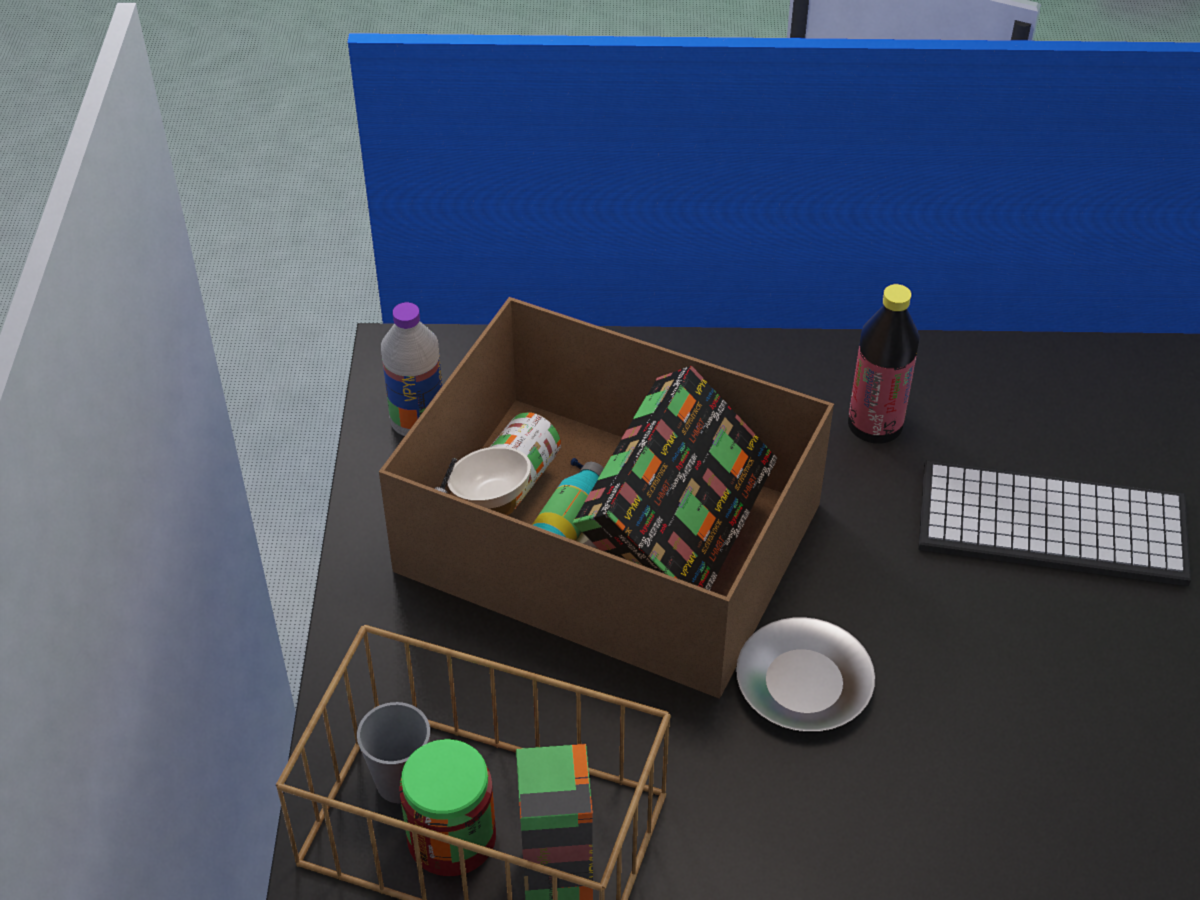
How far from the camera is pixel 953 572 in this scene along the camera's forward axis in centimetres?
198.6

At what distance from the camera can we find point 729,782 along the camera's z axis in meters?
1.80

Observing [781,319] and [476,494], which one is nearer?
[476,494]

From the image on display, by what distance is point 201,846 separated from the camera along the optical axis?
2282mm

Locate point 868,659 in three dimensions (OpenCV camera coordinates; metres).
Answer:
(0.287, 0.224, 1.883)

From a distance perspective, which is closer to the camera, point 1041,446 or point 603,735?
point 603,735

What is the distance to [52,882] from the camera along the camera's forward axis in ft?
5.50

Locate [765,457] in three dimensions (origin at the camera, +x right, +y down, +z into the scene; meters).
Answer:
(0.185, 0.008, 1.971)

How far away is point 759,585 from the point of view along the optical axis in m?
1.87

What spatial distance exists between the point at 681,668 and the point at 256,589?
95.4cm

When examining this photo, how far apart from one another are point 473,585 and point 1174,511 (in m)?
0.81

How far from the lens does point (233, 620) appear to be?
2455 millimetres

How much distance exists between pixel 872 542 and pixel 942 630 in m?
0.14

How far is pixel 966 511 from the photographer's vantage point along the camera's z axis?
202.4 centimetres

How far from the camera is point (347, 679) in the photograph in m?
1.74

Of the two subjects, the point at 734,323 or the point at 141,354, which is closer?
the point at 141,354

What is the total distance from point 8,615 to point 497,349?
695mm

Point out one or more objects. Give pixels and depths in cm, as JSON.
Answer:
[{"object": "bottle", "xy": [409, 367], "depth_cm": 203.5}]
